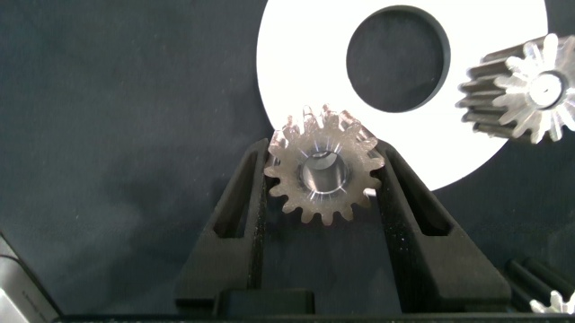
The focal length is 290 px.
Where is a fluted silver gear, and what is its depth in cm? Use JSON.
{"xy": [318, 187], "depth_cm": 10.4}
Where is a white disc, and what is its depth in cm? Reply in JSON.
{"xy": [308, 27], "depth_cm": 13.8}
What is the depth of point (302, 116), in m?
0.104
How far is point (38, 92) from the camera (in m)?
0.157
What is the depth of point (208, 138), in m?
0.158
